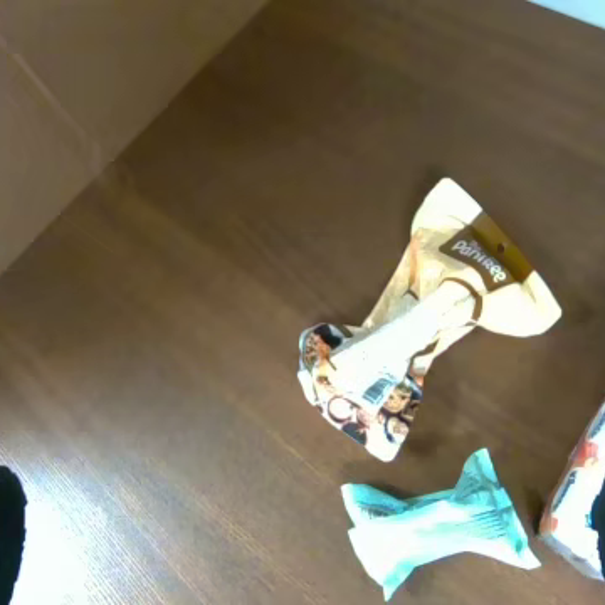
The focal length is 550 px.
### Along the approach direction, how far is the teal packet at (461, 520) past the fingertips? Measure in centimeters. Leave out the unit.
19.1

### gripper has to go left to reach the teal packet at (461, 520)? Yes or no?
No.

